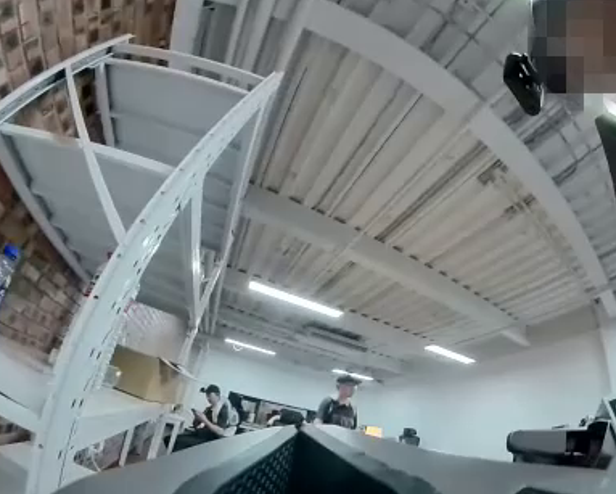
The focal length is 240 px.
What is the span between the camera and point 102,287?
0.755 ft

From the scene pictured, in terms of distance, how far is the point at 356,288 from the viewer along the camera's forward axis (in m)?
3.47

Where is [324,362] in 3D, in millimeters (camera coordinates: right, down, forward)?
(360, 2475, 4805)

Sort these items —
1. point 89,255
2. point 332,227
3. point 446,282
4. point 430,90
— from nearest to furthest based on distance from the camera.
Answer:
point 89,255, point 430,90, point 332,227, point 446,282

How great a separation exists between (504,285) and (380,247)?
6.198 ft

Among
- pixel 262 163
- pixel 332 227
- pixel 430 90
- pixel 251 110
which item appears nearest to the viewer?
pixel 251 110

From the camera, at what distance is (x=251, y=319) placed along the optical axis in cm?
471.0

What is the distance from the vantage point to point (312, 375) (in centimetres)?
465.9

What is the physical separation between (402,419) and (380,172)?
513.0 cm

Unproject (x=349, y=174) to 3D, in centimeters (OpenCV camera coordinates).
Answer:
(36.4, -64.1, 214.3)

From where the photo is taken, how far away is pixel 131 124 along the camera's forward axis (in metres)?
0.79

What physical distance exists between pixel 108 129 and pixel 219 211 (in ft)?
1.90

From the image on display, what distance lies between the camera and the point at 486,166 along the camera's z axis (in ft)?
5.75

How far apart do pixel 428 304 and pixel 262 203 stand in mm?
2786

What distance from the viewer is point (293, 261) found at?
3.24 metres

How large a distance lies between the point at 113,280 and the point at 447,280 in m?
3.31

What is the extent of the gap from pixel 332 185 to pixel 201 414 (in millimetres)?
2925

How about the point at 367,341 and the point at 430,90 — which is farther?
the point at 367,341

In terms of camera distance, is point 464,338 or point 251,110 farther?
point 464,338

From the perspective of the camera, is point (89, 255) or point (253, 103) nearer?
point (253, 103)

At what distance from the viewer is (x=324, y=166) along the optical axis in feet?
6.98

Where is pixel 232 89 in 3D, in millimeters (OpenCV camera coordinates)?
(-219, -481, 677)

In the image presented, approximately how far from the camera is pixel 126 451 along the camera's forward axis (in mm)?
1642
